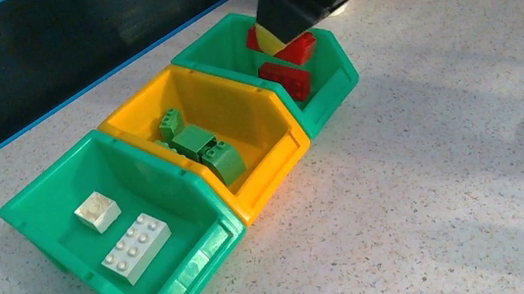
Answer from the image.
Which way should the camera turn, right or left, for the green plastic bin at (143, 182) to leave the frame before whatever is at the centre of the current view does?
right
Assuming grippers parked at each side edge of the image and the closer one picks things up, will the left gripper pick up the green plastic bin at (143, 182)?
yes
